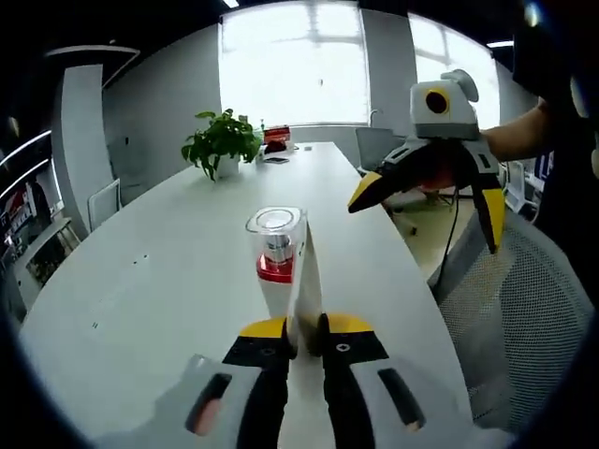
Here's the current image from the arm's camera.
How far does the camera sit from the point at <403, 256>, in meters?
The point at <403, 256> sits about 0.334 meters away.
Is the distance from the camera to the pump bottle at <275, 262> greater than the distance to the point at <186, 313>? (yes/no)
No
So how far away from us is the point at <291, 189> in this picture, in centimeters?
Maybe 67.1 centimeters.
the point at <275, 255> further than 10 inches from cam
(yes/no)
No
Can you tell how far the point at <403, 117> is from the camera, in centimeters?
Around 195.4 centimeters.
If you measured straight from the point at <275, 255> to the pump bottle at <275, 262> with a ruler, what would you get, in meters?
About 0.007 meters.
